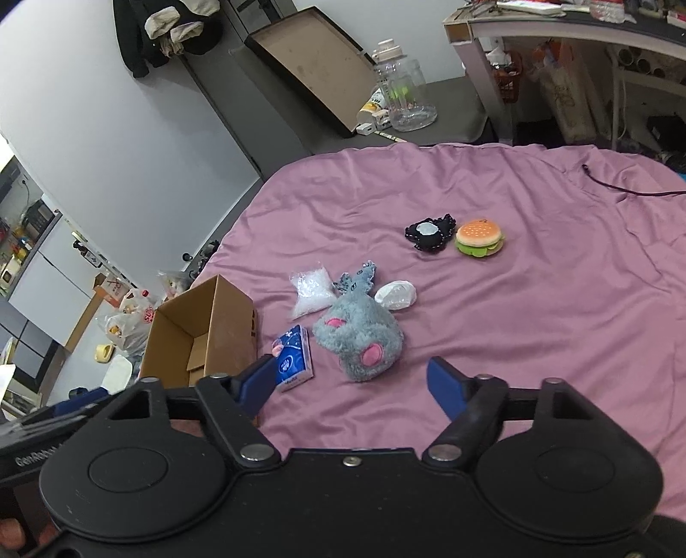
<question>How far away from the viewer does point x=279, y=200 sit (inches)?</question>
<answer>25.6 inches</answer>
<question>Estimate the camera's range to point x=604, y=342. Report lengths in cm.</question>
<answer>23.7 centimeters</answer>
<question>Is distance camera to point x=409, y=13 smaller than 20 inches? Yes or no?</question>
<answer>no</answer>
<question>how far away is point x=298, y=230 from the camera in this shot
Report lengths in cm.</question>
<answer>56.0 centimeters</answer>
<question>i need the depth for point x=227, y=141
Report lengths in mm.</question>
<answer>1540 millimeters</answer>
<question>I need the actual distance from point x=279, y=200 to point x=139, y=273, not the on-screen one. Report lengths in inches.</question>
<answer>42.5 inches</answer>
